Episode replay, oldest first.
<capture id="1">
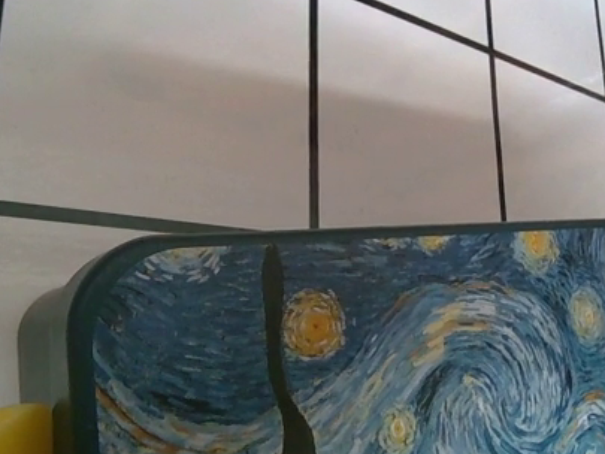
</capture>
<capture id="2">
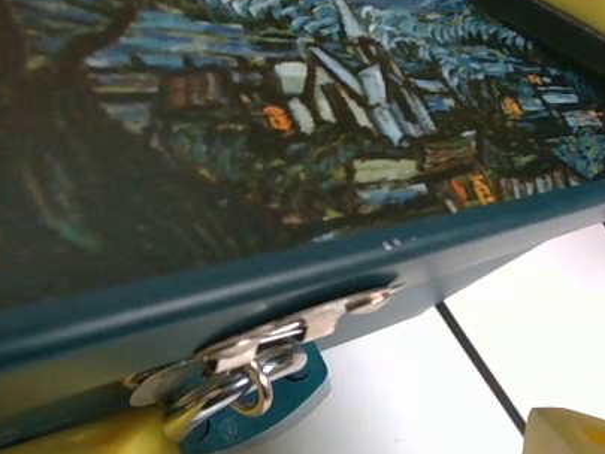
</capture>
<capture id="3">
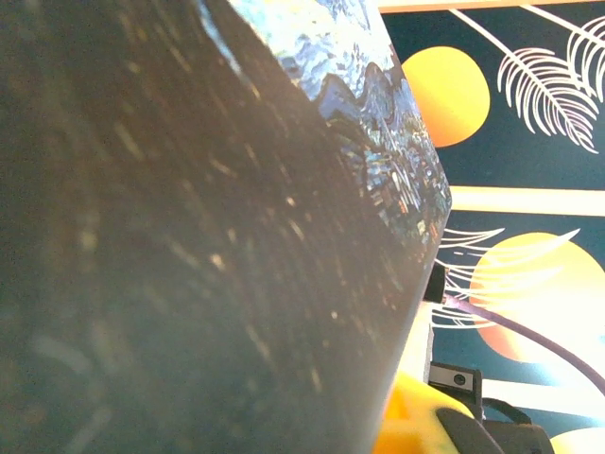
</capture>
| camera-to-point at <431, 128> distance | 671 millimetres |
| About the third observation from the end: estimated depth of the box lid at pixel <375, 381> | 111 millimetres |
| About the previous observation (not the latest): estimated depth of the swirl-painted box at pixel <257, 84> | 58 millimetres |
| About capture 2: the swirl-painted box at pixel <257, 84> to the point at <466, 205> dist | 26 millimetres |
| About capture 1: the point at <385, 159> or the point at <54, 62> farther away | The point at <385, 159> |
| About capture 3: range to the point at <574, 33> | 615 millimetres |
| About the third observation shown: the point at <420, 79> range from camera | 668 millimetres |
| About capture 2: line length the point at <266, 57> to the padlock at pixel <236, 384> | 45 millimetres |
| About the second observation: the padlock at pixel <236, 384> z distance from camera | 82 millimetres |
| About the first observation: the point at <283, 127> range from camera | 201 millimetres |
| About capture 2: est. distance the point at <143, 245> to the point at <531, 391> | 138 millimetres |
